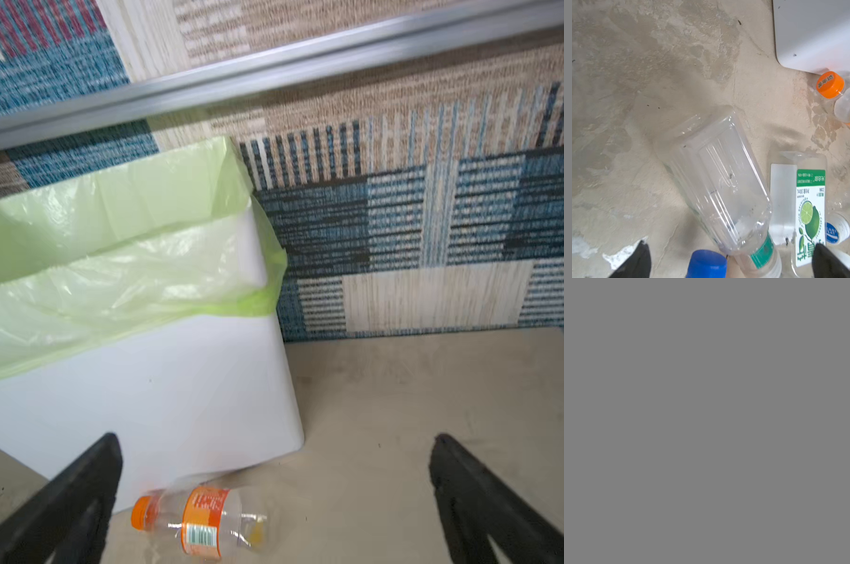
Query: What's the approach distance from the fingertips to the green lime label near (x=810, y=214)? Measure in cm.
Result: About 10 cm
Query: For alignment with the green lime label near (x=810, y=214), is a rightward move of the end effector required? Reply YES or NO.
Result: YES
